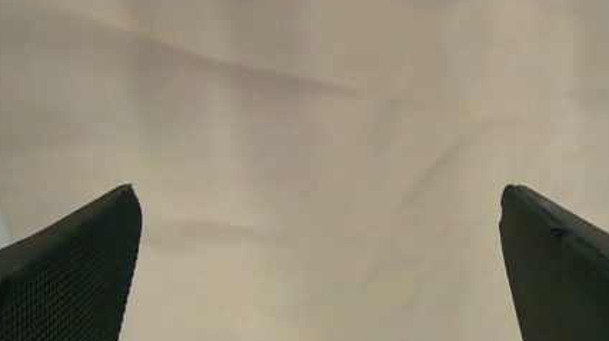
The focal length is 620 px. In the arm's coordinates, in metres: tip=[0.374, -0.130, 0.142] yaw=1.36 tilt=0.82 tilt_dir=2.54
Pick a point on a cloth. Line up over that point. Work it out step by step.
Cloth: pixel (325, 4)
Going straight down, the gripper lands at: (210, 134)
Offset right in the picture ≈ 0.051 m
Offset up in the picture ≈ 0.055 m
Picture right, in the arm's axes = (cos(yaw), sin(yaw)) = (cos(1.36), sin(1.36)) = (0.209, 0.978)
Picture up, in the arm's axes = (-sin(yaw), cos(yaw)) = (-0.978, 0.209)
Move = offset right * picture right + offset up * picture up = 0.051 * (0.209, 0.978) + 0.055 * (-0.978, 0.209) = (-0.043, 0.061) m
New position = tip + move = (0.374, -0.130) + (-0.043, 0.061) = (0.331, -0.069) m
Length of the move = sqrt((-0.043)^2 + 0.061^2) = 0.075 m
Lined up to begin with (within 0.02 m)? 0.075 >= 0.02, so no
